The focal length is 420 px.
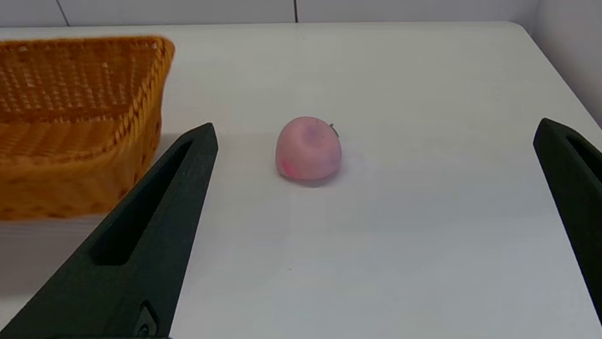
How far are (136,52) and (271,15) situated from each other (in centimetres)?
31.5

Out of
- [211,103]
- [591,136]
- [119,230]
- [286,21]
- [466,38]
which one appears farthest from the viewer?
[286,21]

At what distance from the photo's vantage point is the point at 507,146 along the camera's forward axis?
1.325 feet

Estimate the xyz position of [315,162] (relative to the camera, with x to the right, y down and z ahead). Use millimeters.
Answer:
(14, -7, 368)

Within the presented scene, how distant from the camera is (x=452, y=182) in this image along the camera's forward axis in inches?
14.78

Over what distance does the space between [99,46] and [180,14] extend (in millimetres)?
314

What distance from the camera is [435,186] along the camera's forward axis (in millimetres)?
374

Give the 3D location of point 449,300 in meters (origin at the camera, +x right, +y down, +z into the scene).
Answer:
(0.106, 0.093, 0.291)

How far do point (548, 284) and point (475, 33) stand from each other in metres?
0.427

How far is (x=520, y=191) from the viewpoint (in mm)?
357

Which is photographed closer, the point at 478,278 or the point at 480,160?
the point at 478,278

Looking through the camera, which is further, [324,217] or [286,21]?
[286,21]

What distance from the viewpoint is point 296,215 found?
0.365 meters

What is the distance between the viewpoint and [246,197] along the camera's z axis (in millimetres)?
388

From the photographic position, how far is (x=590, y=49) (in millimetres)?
477

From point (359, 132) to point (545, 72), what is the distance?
268mm

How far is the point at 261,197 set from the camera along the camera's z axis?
15.19 inches

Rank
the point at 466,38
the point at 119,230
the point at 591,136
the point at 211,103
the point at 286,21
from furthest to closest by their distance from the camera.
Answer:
the point at 286,21
the point at 466,38
the point at 211,103
the point at 591,136
the point at 119,230

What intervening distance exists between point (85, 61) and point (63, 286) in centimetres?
39.3

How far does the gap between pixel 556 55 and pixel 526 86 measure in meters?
0.134

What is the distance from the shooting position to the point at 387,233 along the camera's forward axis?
0.340 metres

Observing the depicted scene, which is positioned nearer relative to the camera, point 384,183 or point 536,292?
point 536,292

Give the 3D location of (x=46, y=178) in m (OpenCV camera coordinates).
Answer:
(-0.159, 0.005, 0.277)
